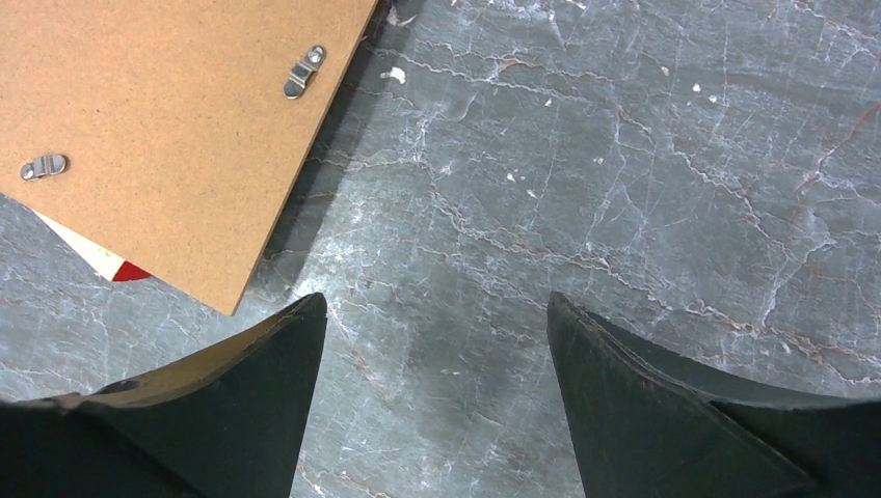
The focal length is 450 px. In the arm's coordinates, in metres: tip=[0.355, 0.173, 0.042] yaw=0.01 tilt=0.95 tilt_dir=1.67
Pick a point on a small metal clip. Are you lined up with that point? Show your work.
Small metal clip: at (50, 165)
Spot straight below the gripper: (446, 297)
Gap right in the picture ~ -0.163 m
Gap up in the picture ~ 0.056 m
Picture right, in the arm's axes = (cos(yaw), sin(yaw)) = (cos(0.01), sin(0.01)) = (1.000, 0.010)
Picture up, in the arm's axes = (-sin(yaw), cos(yaw)) = (-0.010, 1.000)
Move = gap right * picture right + gap up * picture up = -0.163 * (1.000, 0.010) + 0.056 * (-0.010, 1.000) = (-0.164, 0.054) m
Goal = tip + move = (0.355, 0.173) + (-0.164, 0.054) = (0.191, 0.227) m
Distance to move = sqrt((-0.164)**2 + 0.054**2) = 0.173 m
Lined up (within 0.02 m)? 0.173 >= 0.02, so no
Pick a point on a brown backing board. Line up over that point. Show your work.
Brown backing board: at (141, 82)
Spot straight below the gripper: (446, 297)
Gap right in the picture ~ -0.124 m
Gap up in the picture ~ 0.089 m
Picture right, in the arm's axes = (cos(yaw), sin(yaw)) = (cos(0.01), sin(0.01)) = (1.000, 0.010)
Picture up, in the arm's axes = (-sin(yaw), cos(yaw)) = (-0.010, 1.000)
Move = gap right * picture right + gap up * picture up = -0.124 * (1.000, 0.010) + 0.089 * (-0.010, 1.000) = (-0.125, 0.088) m
Goal = tip + move = (0.355, 0.173) + (-0.125, 0.088) = (0.230, 0.261) m
Distance to move = sqrt((-0.125)**2 + 0.088**2) = 0.153 m
Lined up before moving (within 0.02 m)? 0.153 >= 0.02, so no
